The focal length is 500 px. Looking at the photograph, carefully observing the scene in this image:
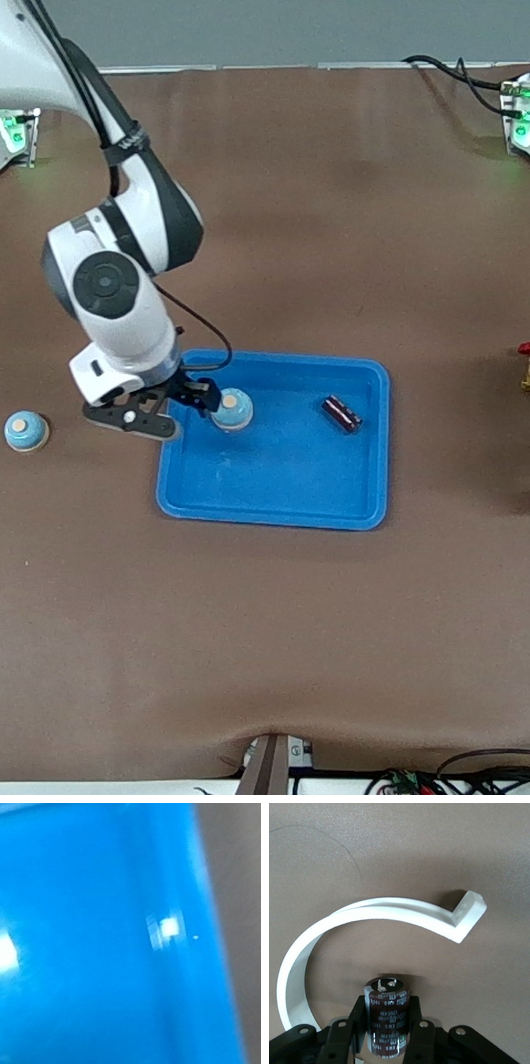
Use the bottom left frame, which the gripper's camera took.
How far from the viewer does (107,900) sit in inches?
8.14

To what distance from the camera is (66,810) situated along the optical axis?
210 millimetres

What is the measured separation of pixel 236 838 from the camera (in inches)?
7.90

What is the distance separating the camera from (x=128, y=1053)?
20.5 centimetres

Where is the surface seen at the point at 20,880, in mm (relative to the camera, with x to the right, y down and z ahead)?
(-44, -21, 214)

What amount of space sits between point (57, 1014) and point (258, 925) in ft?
0.297

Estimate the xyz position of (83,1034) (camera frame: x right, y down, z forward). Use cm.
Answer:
(-1.9, 4.2, 20.8)

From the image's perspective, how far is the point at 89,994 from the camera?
8.18 inches

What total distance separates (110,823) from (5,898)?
0.052 m

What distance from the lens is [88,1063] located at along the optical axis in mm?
208

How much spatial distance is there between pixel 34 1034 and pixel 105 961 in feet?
0.143

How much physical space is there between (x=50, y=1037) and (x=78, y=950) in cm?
3.8

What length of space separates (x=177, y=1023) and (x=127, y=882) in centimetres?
6.0

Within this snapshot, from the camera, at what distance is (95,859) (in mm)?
208

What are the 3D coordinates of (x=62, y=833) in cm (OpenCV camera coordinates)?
(-2.6, -3.9, 21.1)

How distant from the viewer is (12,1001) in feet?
0.702

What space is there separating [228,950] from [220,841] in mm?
44

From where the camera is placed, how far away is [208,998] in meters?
0.170
